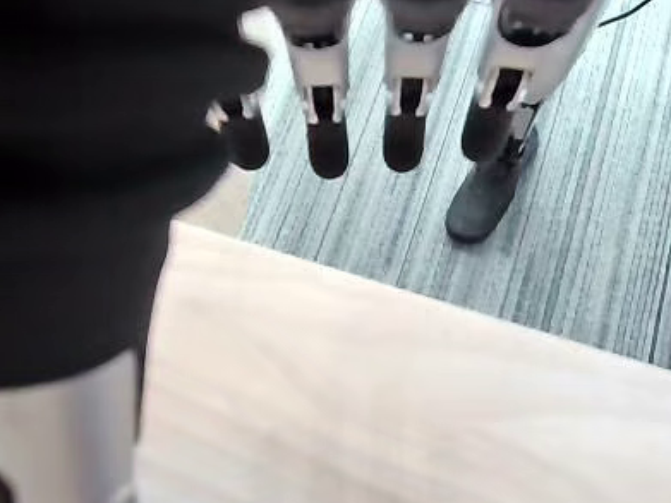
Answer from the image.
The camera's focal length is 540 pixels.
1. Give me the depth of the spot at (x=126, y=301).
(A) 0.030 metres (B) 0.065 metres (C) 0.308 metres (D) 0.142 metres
B
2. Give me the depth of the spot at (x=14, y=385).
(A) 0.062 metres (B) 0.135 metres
A
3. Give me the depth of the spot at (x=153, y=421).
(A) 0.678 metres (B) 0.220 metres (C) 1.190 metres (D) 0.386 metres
B
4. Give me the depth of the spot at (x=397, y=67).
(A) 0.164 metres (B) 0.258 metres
A
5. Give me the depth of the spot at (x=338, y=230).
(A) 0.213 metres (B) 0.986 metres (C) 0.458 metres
B
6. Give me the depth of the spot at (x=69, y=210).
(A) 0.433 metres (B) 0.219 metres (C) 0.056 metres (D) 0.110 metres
C
